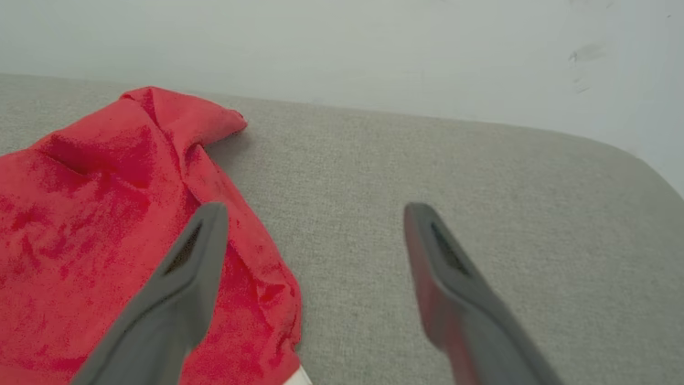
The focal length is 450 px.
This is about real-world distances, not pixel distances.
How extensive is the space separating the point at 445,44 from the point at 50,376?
56.3cm

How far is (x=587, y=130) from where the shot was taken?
0.659 meters

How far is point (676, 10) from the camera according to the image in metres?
0.555

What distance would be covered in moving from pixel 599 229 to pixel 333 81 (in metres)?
0.409

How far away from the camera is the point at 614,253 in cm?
31.8

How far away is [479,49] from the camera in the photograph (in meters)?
0.599

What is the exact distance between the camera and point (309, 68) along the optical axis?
630 millimetres

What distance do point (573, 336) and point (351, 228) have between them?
144 mm

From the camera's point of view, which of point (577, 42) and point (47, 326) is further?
point (577, 42)

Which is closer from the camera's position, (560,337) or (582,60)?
(560,337)

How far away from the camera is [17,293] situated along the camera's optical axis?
21.6 centimetres

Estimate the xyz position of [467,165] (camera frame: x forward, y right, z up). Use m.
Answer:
(0.383, 0.105, 0.023)

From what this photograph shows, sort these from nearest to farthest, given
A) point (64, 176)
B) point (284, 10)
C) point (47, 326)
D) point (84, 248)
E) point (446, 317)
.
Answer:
point (446, 317)
point (47, 326)
point (84, 248)
point (64, 176)
point (284, 10)

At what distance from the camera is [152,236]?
250 millimetres

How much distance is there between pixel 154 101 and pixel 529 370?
0.303 metres

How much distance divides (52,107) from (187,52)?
0.263 metres

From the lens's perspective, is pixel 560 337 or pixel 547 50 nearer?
pixel 560 337

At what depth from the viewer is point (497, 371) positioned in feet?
0.231

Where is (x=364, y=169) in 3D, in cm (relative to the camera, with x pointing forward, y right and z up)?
(35.9, 1.7, 1.8)

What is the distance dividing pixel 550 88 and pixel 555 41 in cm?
6.5

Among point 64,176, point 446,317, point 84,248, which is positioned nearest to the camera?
point 446,317

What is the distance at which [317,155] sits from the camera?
0.370 meters

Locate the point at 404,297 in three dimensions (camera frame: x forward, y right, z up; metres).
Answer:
(0.262, 0.036, -0.061)
